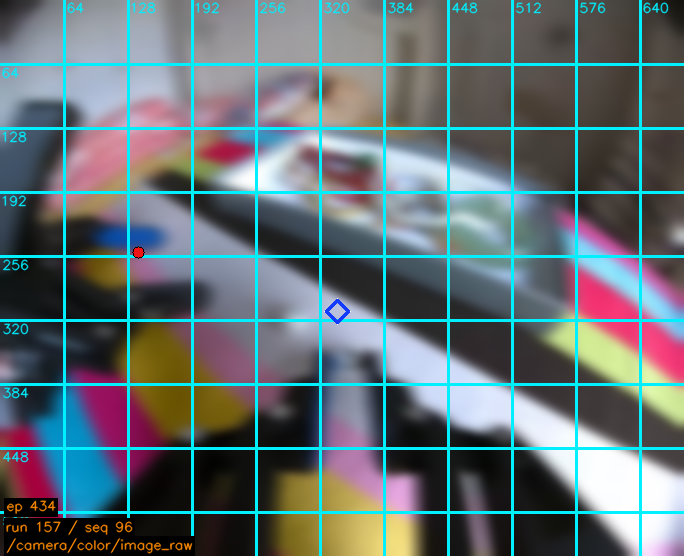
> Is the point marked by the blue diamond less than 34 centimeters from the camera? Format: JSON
{"result": true}
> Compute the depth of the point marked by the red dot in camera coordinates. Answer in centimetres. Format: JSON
{"result_cm": 21.0}
